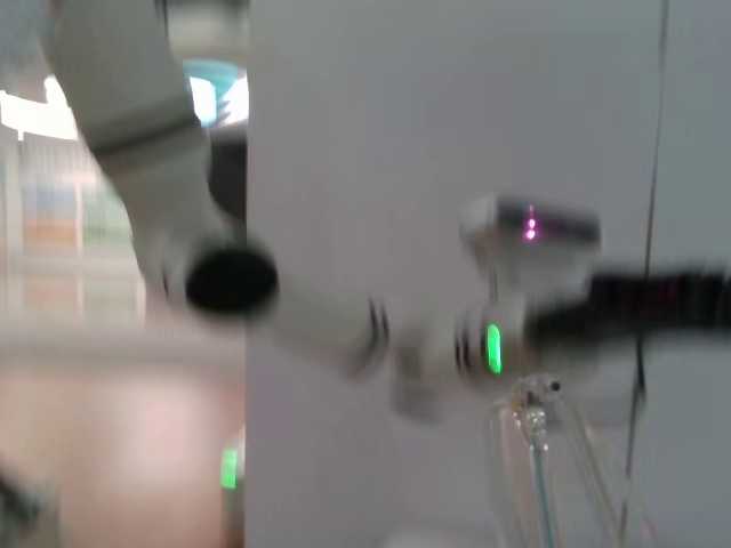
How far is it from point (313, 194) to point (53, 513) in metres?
1.956

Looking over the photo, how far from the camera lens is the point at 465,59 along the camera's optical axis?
66.5 centimetres

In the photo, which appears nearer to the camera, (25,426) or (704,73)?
(704,73)

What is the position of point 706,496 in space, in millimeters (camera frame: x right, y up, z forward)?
(317, -210, 665)

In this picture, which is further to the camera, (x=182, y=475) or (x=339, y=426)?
(x=182, y=475)

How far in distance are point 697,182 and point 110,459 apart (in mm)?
2419

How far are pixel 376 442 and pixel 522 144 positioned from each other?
1.093 feet

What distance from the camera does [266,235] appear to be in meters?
0.720

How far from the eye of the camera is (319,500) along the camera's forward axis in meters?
0.734

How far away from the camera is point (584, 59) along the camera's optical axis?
642 mm

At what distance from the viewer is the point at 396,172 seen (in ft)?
2.257

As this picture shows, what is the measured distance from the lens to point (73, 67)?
36.3cm

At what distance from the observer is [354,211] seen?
70.0 centimetres

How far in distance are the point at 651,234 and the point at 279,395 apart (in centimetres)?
40.3

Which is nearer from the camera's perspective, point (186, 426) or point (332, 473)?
point (332, 473)

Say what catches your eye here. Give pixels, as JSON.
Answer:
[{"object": "green light", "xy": [492, 349]}, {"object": "glasses", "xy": [537, 456]}]

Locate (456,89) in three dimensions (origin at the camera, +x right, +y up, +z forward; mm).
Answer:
(80, 180, 669)

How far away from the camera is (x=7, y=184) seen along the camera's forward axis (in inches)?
141.71
